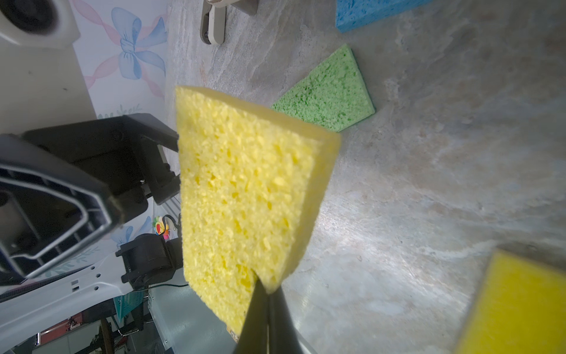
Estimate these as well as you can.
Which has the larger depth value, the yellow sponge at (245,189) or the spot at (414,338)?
The more distant is the spot at (414,338).
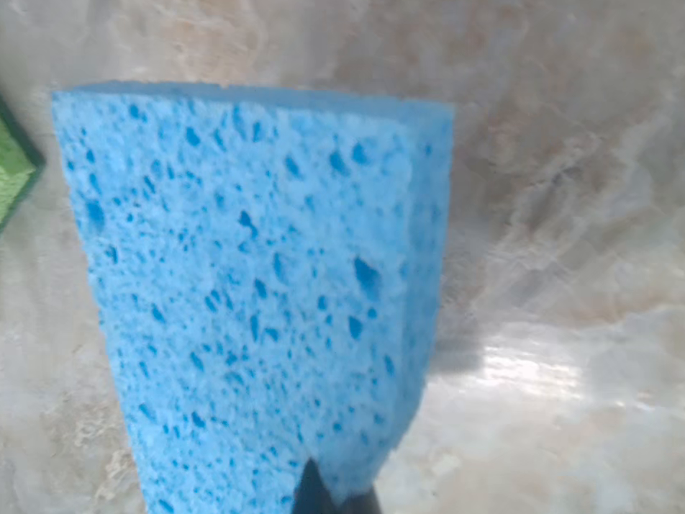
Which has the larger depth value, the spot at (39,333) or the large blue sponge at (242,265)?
The more distant is the spot at (39,333).
